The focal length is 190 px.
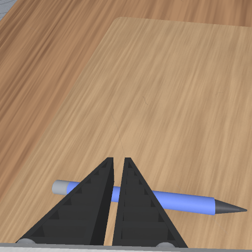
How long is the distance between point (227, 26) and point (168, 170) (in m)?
0.16

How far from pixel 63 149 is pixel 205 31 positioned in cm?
17.8

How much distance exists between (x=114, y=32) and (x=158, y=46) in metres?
0.06

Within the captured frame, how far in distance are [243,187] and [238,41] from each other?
5.26 inches

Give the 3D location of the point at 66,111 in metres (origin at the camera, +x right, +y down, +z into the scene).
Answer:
(-0.057, -0.014, 0.185)

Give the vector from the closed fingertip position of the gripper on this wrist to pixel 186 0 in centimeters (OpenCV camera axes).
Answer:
(7.4, -16.9, 10.9)

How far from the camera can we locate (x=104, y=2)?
0.828 ft

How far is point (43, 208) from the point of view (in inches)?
5.84

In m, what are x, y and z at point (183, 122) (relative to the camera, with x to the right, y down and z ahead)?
(0.047, -0.003, 0.151)

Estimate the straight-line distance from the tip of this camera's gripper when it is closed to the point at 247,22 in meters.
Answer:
0.19

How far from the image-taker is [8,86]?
222 mm

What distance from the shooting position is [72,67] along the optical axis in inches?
8.32

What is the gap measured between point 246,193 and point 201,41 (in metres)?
0.14

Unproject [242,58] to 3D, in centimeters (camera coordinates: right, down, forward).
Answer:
(10.4, -6.0, 16.4)

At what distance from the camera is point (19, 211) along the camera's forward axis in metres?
0.15

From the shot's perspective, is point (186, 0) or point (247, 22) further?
point (186, 0)

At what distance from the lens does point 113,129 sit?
164 millimetres

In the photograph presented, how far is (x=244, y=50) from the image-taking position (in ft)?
0.55

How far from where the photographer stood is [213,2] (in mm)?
204

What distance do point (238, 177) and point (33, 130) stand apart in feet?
0.58

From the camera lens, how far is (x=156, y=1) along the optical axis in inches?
8.98
